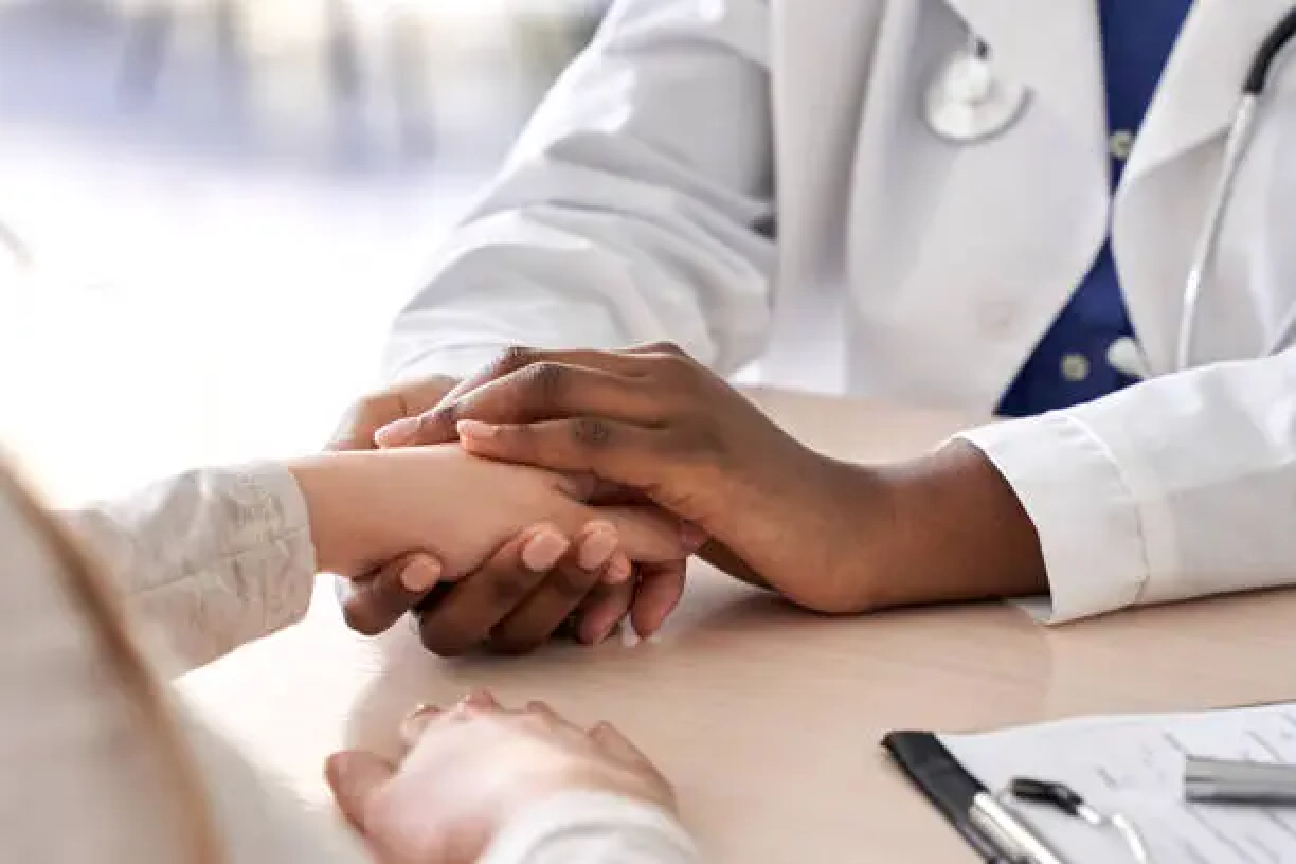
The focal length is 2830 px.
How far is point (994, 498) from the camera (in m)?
1.165
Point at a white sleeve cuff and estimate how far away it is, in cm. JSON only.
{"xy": [1072, 513], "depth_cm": 115.2}
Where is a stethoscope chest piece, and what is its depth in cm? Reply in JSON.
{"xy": [970, 100], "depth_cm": 149.5}
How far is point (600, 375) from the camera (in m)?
1.134
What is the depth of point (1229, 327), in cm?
142.4
